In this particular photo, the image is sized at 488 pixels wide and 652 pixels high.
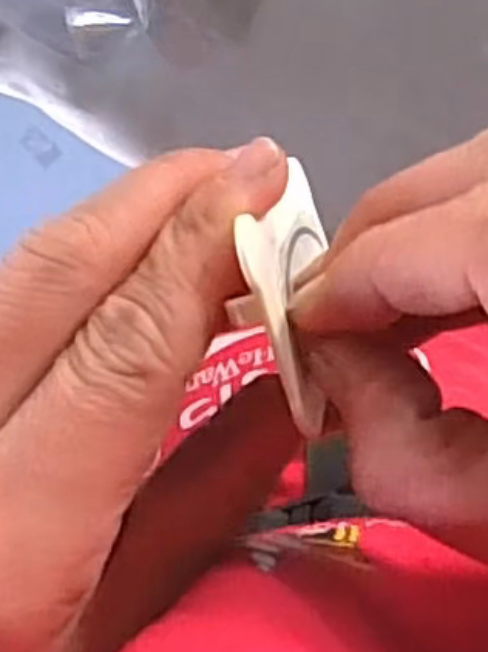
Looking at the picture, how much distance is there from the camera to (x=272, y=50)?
52.5cm

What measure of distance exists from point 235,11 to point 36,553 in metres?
0.418

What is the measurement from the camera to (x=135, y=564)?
192 millimetres

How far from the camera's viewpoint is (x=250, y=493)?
0.192 metres

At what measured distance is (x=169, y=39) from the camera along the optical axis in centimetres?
52.3

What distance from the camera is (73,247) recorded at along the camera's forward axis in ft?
0.546

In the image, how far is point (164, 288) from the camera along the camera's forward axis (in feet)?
0.547

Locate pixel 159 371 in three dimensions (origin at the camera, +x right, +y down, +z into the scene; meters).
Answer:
(-0.014, 0.007, 0.163)

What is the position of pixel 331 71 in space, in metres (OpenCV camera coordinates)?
(0.049, -0.143, 0.528)

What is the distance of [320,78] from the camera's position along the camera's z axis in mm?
529

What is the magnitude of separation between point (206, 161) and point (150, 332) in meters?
0.038

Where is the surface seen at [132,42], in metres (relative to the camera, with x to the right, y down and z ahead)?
(-0.063, -0.157, 0.526)

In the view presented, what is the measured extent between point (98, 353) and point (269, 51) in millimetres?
395

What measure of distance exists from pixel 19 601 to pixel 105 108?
0.416 m

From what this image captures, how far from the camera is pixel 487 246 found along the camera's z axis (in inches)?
5.60

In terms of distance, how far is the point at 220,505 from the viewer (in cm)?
19.1

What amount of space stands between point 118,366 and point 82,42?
411 mm

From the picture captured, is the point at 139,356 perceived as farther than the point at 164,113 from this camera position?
No

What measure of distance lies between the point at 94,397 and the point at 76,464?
1.1cm

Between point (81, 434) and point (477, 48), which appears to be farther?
point (477, 48)

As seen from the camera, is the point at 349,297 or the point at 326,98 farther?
the point at 326,98
